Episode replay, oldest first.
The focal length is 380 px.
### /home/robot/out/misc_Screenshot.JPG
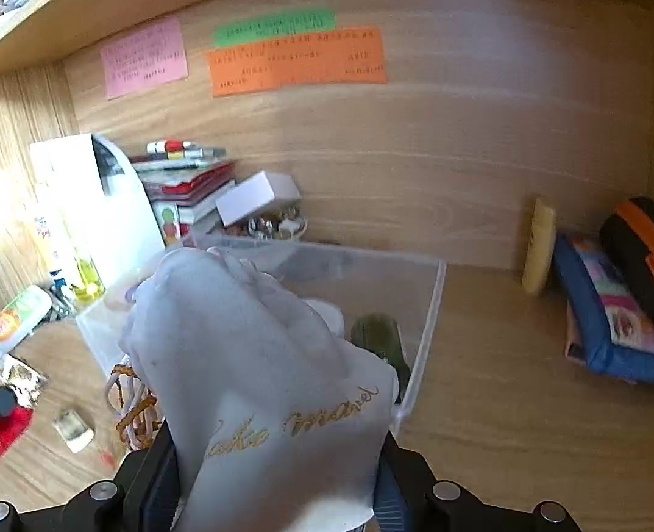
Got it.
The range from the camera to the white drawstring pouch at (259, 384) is 8.5 cm.
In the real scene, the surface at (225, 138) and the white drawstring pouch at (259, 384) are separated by 42.1 cm, point to point.
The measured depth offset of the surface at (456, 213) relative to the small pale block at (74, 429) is 18.8 cm.
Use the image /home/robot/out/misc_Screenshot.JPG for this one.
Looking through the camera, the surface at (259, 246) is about 35.0 cm away.
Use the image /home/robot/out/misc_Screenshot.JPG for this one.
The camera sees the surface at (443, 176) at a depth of 39.9 cm.
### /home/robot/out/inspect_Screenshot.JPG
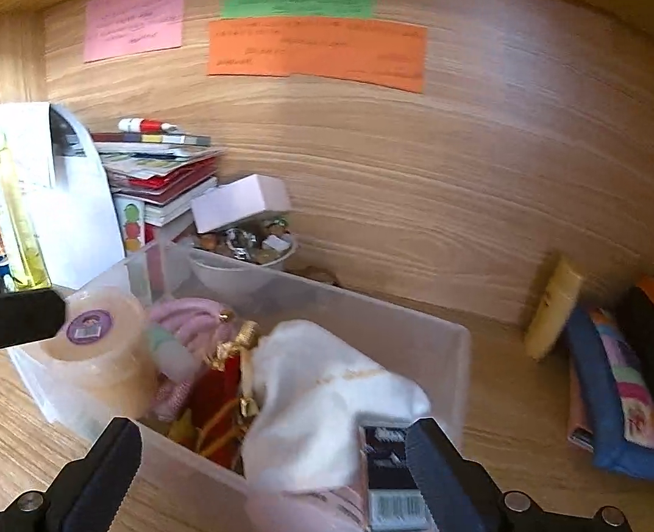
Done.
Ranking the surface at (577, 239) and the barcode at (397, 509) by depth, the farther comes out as the surface at (577, 239).
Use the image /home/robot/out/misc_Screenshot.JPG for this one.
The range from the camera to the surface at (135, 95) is 43.9 cm.
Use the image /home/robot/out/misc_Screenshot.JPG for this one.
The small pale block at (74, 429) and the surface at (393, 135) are 41.7 cm apart.
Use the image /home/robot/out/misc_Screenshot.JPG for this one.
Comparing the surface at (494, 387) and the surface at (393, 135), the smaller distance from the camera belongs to the surface at (494, 387).
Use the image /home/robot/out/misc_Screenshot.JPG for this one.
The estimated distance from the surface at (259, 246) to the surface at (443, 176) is 21.6 cm.
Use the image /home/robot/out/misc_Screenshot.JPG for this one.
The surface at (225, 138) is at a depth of 44.5 cm.
